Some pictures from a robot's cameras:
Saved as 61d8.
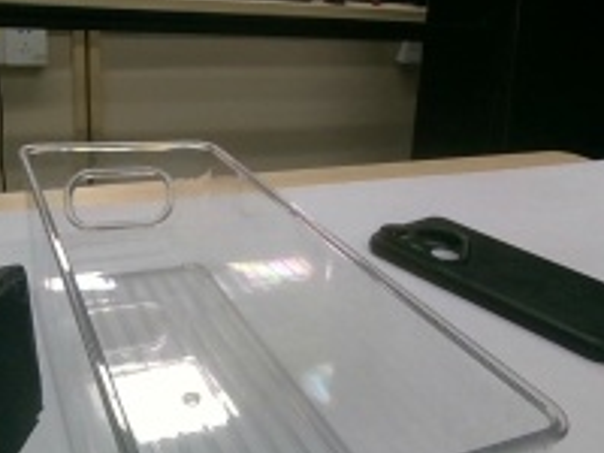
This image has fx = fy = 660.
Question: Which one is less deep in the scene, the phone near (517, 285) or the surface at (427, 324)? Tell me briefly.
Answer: Looks like the surface at (427, 324).

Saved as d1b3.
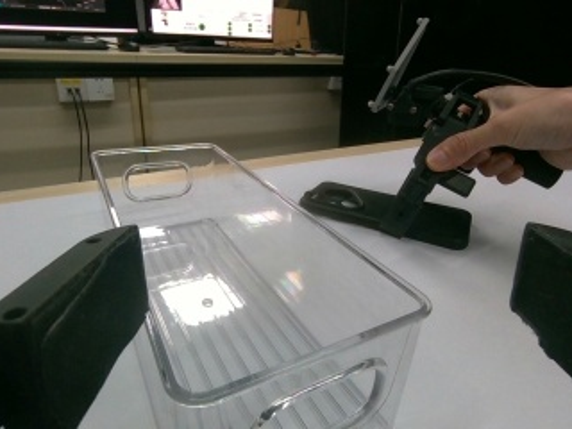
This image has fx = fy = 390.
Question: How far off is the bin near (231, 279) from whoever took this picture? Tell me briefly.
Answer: Close to 28.3 cm.

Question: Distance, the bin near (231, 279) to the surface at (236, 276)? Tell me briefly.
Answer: Somewhere around 0.6 cm.

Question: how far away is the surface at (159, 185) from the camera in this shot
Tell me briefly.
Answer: 33.7 cm from the camera.

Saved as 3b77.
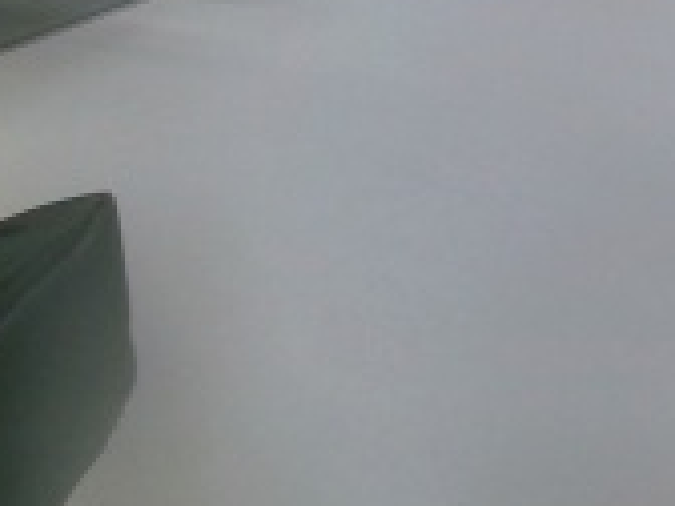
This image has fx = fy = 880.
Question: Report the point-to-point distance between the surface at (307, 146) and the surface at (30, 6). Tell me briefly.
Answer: Best guess: 19.0 cm.

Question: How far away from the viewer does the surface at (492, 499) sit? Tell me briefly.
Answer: It's about 17.8 cm away.

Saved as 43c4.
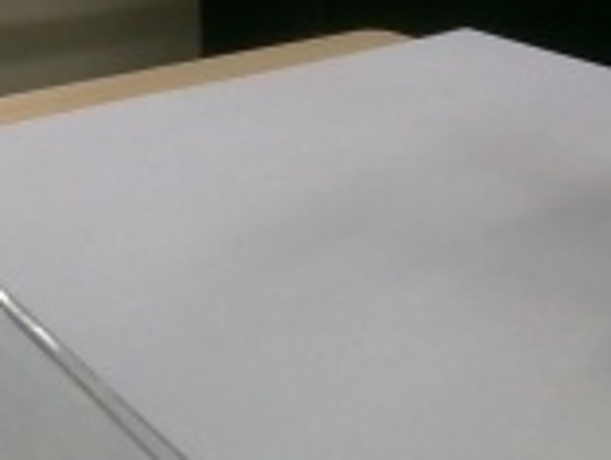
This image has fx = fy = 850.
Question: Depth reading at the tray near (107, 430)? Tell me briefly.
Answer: Roughly 15.1 cm.

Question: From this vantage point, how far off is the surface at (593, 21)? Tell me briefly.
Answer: I'd estimate 141.3 cm.

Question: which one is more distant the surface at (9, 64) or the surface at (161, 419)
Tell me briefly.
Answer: That would be the surface at (9, 64).

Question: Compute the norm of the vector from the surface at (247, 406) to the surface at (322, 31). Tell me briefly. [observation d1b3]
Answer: Roughly 247.8 cm.

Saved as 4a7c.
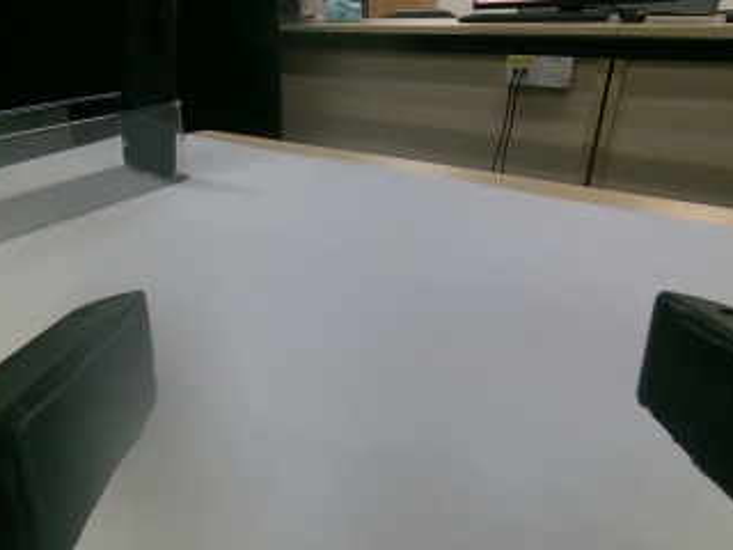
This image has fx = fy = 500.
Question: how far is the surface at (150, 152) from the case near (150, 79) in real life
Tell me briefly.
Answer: Close to 7.5 cm.

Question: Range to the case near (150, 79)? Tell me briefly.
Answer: The case near (150, 79) sits about 45.0 cm away.

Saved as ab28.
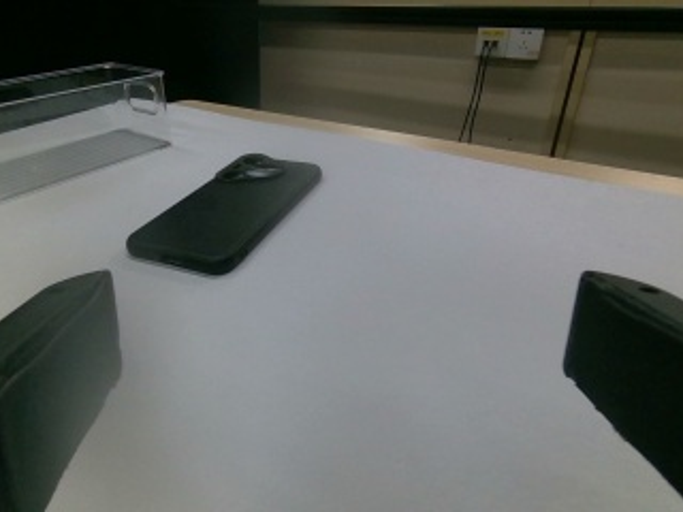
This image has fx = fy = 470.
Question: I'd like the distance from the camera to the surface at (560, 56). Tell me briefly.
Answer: It's 134.3 cm away.

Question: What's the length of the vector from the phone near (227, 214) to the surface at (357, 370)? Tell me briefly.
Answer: Looks like 15.8 cm.

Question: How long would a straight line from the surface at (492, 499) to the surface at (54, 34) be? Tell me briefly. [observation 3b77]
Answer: It's about 34.6 cm.

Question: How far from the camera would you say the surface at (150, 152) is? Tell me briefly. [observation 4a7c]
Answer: Roughly 43.2 cm.

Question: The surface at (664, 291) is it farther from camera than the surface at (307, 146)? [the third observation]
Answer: No.

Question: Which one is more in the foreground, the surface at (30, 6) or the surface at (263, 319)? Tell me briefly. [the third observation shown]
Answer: Looks like the surface at (263, 319).

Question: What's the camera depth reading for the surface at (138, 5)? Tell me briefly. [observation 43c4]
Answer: I'd say 193.0 cm.

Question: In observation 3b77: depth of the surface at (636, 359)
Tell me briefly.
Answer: It's roughly 20.3 cm from the lens.

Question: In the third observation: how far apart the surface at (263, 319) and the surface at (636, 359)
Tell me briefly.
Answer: Somewhere around 9.7 cm.

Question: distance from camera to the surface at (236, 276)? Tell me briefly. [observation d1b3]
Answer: Maybe 28.8 cm.

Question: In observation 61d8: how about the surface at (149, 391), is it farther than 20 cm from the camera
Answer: Yes.

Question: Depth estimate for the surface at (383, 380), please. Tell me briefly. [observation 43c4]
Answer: Around 28.6 cm.

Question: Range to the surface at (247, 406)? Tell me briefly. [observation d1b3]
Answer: 11.6 cm.

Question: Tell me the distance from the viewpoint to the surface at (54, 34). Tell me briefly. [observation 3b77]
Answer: Its depth is about 43.8 cm.

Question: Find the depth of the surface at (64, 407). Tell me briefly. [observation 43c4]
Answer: 16.5 cm, roughly.

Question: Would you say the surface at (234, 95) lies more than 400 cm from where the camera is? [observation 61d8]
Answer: No.

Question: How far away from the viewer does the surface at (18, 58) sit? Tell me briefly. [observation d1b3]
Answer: Depth: 90.2 cm.

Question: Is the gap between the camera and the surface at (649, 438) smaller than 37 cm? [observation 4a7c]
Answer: Yes.

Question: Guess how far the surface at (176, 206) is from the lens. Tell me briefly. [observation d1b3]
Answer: 34.8 cm.

